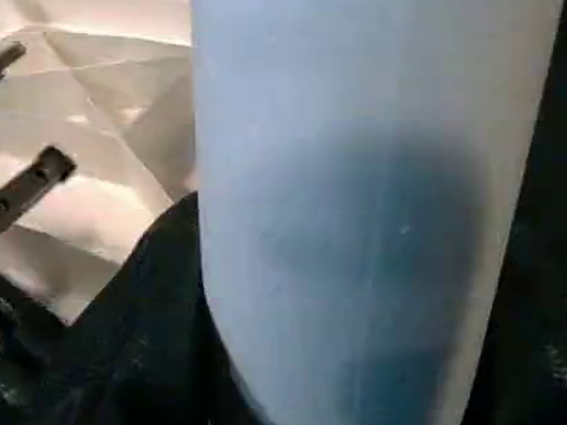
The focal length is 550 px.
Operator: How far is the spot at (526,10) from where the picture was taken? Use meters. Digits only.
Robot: 0.049
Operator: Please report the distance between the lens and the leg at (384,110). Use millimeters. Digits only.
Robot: 49
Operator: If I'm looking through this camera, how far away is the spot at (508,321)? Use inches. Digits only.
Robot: 2.7
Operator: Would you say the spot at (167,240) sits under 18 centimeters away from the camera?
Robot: Yep.
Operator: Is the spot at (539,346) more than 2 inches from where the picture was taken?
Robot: Yep.
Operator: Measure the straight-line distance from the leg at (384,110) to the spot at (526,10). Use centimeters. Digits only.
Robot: 1.6
